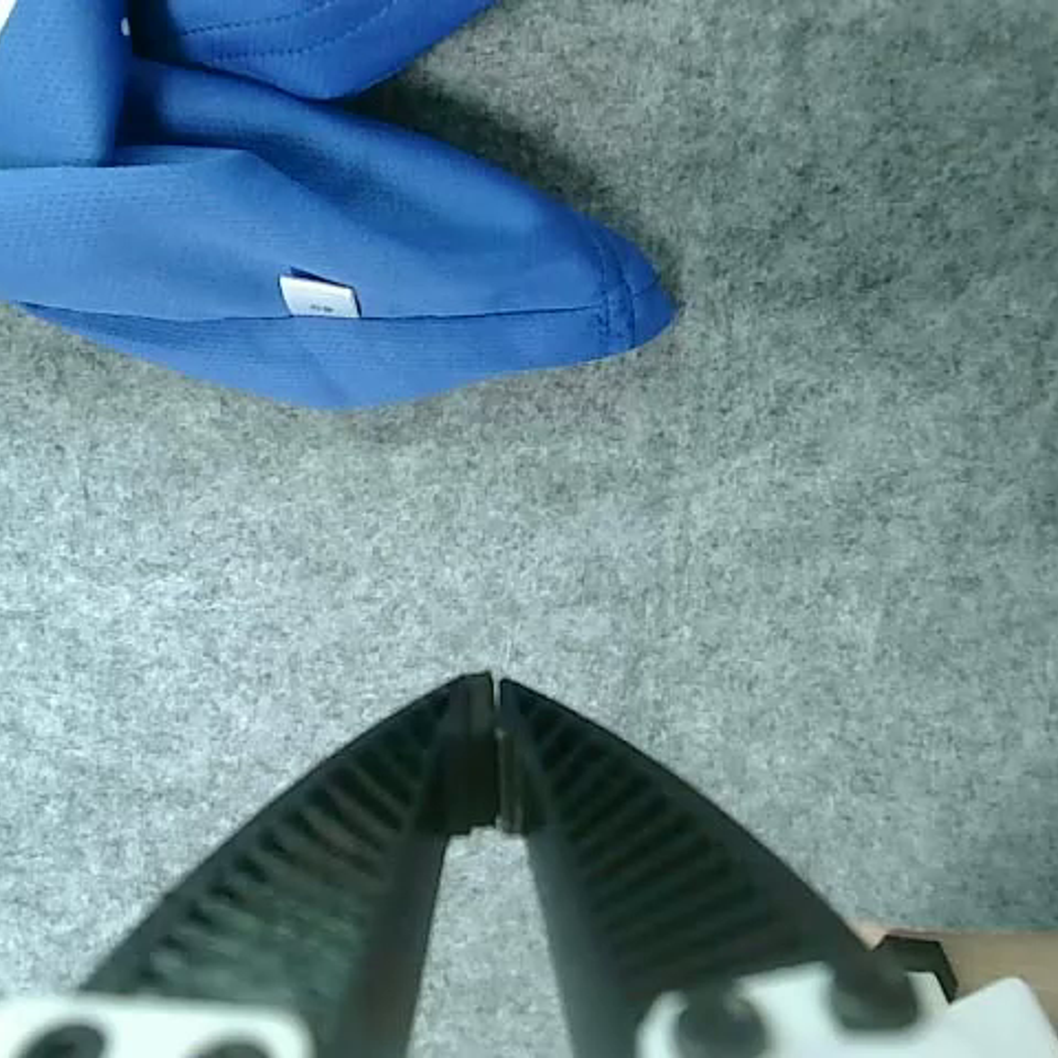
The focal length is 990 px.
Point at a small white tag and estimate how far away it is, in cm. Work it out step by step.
Position in the image: (307, 296)
Edges: (282, 295), (355, 298)
Size in the image = √((355 − 282)² + (298 − 295)²) = 73 px
True size ≈ 1.4 cm
Distance from the camera = focal length × true size ÷ size in the image = 990 × 1.4 ÷ 73 = 19.0 cm
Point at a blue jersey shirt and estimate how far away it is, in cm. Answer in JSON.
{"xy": [142, 175], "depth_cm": 17.2}
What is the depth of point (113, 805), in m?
0.266
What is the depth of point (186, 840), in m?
0.266
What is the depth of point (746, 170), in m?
0.211
